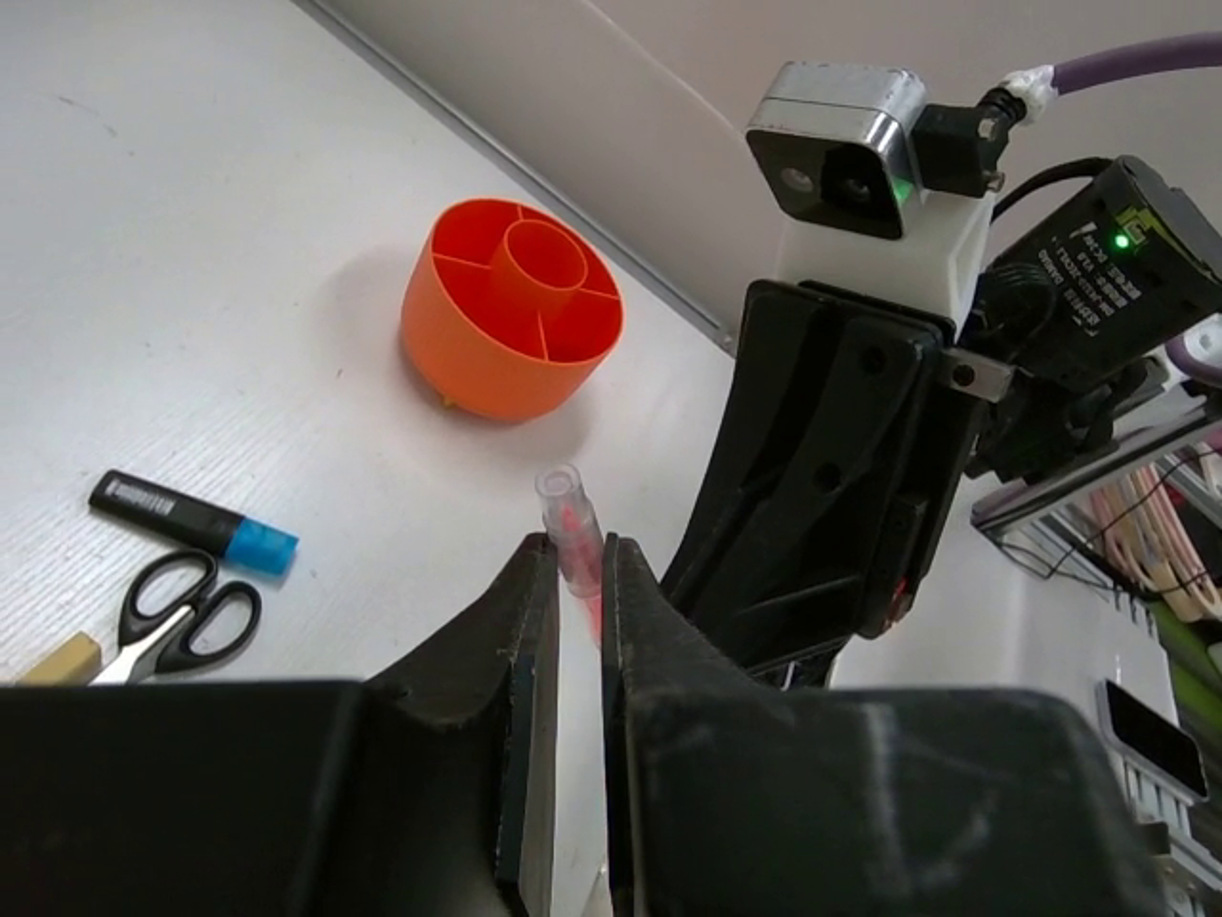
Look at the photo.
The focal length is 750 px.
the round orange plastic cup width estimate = 146 mm.
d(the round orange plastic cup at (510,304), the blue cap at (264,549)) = 218 mm.
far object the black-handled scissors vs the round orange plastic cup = The round orange plastic cup.
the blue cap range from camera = 417 mm.
